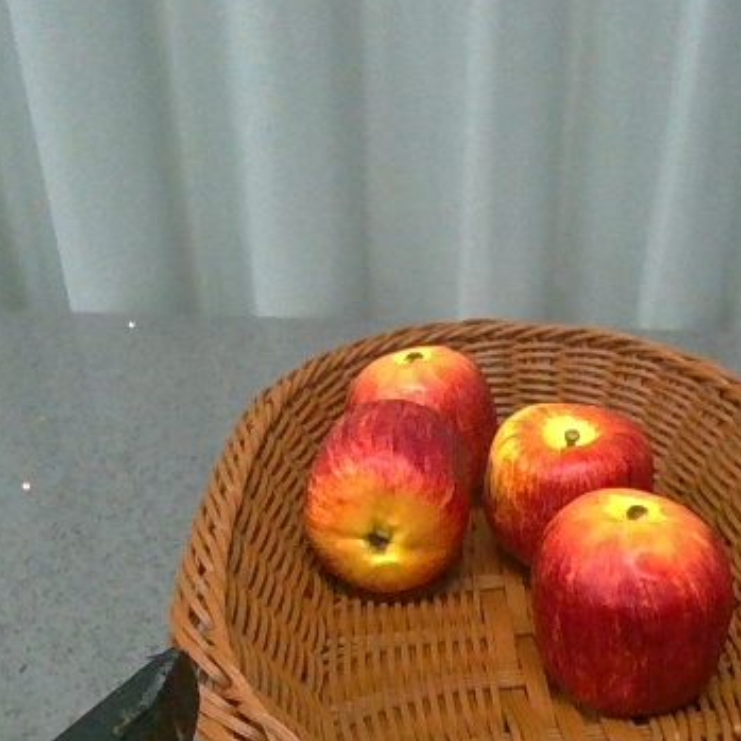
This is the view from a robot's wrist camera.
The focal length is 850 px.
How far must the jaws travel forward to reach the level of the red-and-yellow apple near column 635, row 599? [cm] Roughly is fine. ~13 cm.
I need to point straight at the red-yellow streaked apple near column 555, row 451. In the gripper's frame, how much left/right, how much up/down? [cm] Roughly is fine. 3 cm to the right; 9 cm down.
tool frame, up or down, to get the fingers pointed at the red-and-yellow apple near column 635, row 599 Down.
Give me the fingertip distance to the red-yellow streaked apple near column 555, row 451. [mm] ~234 mm.
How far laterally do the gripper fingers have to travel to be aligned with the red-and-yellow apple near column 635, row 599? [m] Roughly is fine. 0.04 m to the right.
